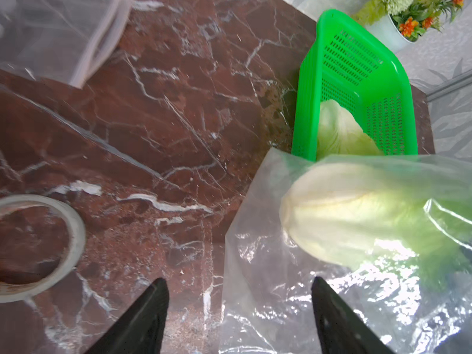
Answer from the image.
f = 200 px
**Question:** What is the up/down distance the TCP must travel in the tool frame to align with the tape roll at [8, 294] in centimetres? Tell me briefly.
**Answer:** 9 cm down in the wrist view.

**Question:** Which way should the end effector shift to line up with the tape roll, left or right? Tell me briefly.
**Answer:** Left for the tape roll.

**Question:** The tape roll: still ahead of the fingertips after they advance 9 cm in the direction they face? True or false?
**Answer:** False

